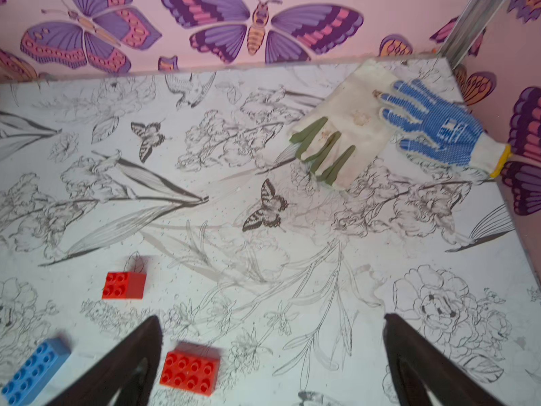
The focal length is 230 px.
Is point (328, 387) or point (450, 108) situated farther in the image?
point (450, 108)

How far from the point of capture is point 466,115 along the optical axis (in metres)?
0.392

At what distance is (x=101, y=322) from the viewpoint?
322mm

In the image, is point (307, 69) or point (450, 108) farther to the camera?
point (307, 69)

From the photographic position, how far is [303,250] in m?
0.339

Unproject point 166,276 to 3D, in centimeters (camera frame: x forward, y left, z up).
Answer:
(33.9, 15.4, -10.0)

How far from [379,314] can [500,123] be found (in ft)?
1.235

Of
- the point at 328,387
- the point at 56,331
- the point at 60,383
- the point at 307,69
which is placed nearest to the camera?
the point at 328,387

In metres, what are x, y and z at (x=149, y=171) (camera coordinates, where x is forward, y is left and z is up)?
(0.404, 0.214, 0.053)

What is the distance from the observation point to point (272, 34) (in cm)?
45.4

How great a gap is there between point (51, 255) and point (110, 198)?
11.4cm

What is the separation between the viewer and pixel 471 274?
0.313 m

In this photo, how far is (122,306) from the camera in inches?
12.93

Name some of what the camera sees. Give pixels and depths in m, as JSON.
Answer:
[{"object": "longer red studded plastic brick", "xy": [190, 367], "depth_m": 0.280}]

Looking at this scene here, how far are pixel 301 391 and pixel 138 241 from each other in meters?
0.301

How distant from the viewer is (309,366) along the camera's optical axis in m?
0.288

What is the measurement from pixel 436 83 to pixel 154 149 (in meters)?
0.546

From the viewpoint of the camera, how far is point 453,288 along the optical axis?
309mm
